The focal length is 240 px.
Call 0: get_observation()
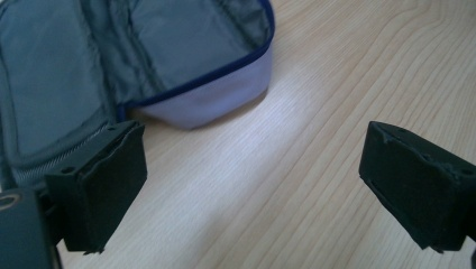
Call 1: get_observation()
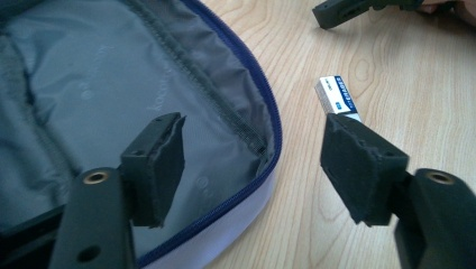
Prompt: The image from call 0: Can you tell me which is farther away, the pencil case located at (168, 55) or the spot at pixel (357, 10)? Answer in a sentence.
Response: Depth comparison of the pencil case located at (168, 55) and the spot at pixel (357, 10): the farther is the spot at pixel (357, 10).

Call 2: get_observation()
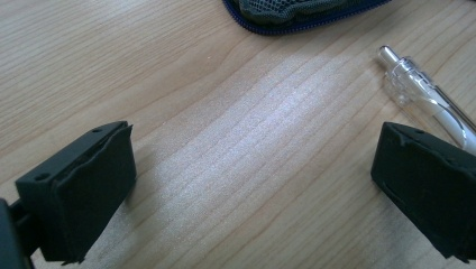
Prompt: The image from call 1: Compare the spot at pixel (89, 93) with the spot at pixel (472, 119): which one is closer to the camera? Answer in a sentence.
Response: Between the spot at pixel (89, 93) and the spot at pixel (472, 119), the one that comes first in depth is the spot at pixel (89, 93).

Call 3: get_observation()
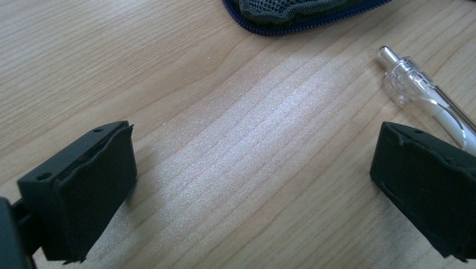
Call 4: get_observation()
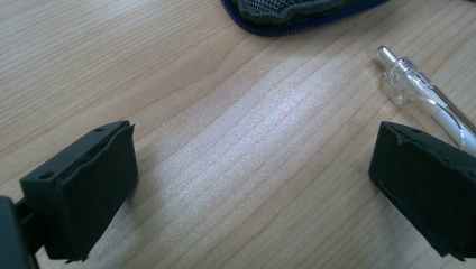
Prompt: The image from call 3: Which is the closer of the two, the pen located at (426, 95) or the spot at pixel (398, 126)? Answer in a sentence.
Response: Of the pen located at (426, 95) and the spot at pixel (398, 126), the shallower in depth is the spot at pixel (398, 126).

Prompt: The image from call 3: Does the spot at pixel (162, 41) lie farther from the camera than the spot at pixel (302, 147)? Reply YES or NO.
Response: YES

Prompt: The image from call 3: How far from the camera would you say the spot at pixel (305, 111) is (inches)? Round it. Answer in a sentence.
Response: The estimated depth of the spot at pixel (305, 111) from the camera is 4 inches.

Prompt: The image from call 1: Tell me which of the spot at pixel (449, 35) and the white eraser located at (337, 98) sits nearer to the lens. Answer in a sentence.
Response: Between the spot at pixel (449, 35) and the white eraser located at (337, 98), the lens is nearest to the white eraser located at (337, 98).

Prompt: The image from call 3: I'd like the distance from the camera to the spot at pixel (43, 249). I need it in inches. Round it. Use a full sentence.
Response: The camera's distance to the spot at pixel (43, 249) comes out to 2 inches.

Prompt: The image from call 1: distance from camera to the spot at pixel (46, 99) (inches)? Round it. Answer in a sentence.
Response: Seen from the camera, the spot at pixel (46, 99) lies at a depth of 6 inches.

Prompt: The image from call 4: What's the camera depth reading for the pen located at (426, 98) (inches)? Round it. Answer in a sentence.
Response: The distance from the camera to the pen located at (426, 98) is 4 inches.

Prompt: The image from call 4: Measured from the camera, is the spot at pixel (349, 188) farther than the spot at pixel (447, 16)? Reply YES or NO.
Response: NO

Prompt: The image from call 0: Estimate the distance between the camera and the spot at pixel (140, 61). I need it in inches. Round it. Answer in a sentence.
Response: Measured from the camera, the spot at pixel (140, 61) is 8 inches away.

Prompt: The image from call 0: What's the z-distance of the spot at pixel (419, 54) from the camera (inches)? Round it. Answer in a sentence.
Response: From where the picture was taken, the spot at pixel (419, 54) is about 9 inches away.

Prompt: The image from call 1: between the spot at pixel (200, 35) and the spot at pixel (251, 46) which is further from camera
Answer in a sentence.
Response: Between the spot at pixel (200, 35) and the spot at pixel (251, 46), the greater distance from the camera belongs to the spot at pixel (251, 46).

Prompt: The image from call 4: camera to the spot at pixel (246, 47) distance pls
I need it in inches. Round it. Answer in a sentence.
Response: Looking through the camera, the spot at pixel (246, 47) is about 5 inches away.

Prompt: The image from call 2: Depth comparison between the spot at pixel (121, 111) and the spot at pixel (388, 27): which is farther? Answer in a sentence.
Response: Given the spot at pixel (121, 111) and the spot at pixel (388, 27), the farther one from the lens is the spot at pixel (388, 27).

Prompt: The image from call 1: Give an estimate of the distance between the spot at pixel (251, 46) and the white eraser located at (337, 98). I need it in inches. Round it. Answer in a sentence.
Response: The straight-line distance between the spot at pixel (251, 46) and the white eraser located at (337, 98) is 3 inches.

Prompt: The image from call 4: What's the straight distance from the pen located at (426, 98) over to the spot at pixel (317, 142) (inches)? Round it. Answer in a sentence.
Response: The segment joining the pen located at (426, 98) and the spot at pixel (317, 142) has a length of 2 inches.

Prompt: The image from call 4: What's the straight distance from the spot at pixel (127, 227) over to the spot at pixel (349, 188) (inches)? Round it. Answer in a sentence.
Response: Measured point to point, the spot at pixel (127, 227) and the spot at pixel (349, 188) are 3 inches apart.

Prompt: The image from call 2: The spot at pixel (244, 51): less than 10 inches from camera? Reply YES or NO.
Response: YES

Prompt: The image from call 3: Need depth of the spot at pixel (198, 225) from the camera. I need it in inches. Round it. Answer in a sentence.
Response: The camera sees the spot at pixel (198, 225) at a depth of 4 inches.

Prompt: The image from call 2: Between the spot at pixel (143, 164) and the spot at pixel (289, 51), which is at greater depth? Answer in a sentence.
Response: Comparing the spot at pixel (143, 164) with the spot at pixel (289, 51), the object at greater depth is the spot at pixel (289, 51).

